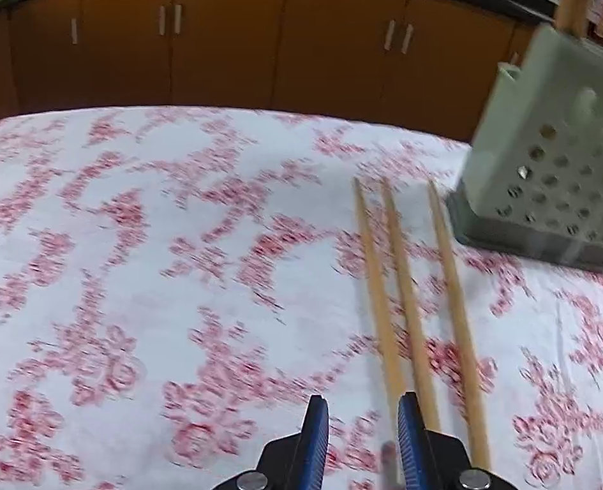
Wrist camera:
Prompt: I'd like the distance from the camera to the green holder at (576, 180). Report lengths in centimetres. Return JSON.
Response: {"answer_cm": 18}

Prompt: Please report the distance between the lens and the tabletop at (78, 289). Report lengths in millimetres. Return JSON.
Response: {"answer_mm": 176}

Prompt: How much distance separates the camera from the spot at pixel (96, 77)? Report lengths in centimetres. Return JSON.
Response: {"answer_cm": 125}

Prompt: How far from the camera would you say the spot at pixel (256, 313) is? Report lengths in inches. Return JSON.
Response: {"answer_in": 7}

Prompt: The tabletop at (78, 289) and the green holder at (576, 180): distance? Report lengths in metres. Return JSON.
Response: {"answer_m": 0.27}

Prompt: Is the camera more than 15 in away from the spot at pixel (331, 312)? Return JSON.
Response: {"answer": false}

